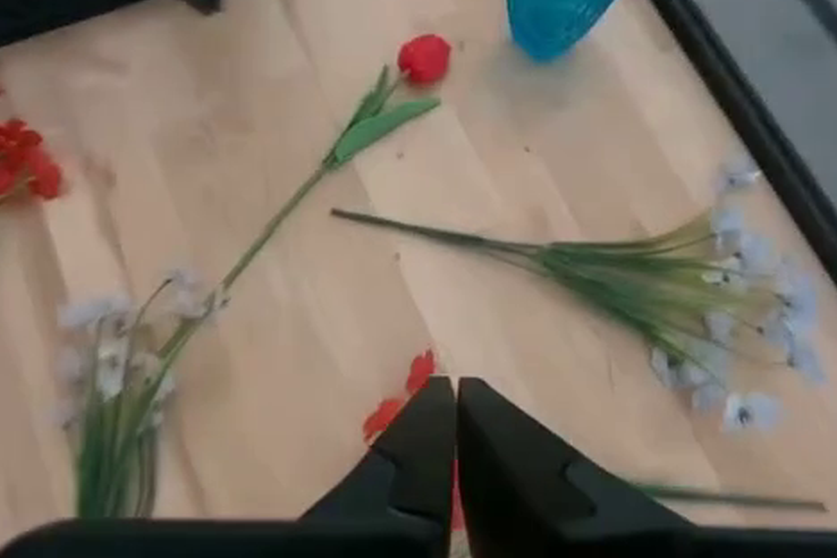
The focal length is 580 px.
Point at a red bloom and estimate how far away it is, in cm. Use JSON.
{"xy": [422, 59], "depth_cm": 46.5}
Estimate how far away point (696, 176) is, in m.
0.464
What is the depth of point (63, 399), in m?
0.405
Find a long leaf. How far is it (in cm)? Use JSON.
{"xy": [371, 131], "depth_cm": 46.1}
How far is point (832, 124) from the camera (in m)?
1.510
